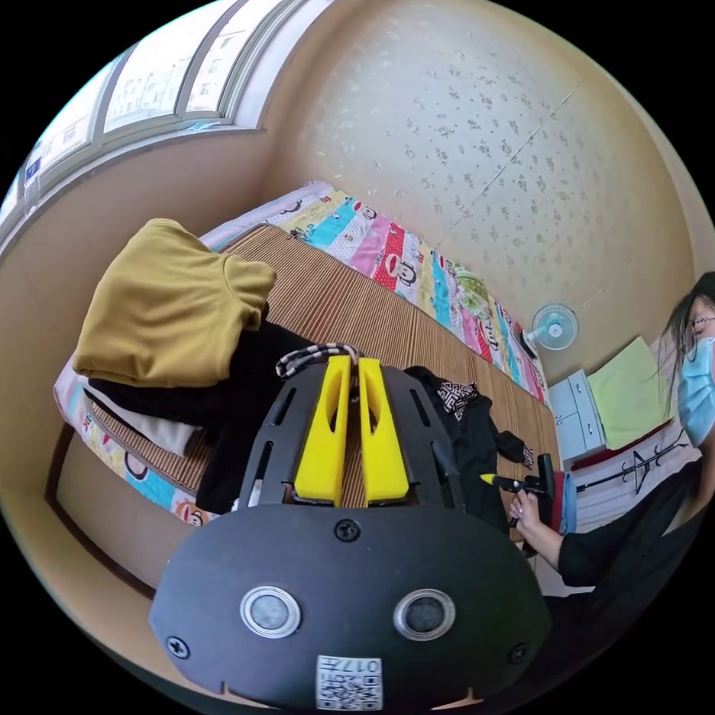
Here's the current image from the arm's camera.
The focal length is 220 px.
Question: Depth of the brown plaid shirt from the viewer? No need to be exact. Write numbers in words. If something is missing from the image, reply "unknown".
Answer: unknown

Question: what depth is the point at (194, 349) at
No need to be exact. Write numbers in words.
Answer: Twenty-one centimetres

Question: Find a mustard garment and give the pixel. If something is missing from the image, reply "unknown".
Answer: (168, 308)

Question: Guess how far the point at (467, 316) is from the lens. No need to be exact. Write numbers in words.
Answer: One hundred nine centimetres

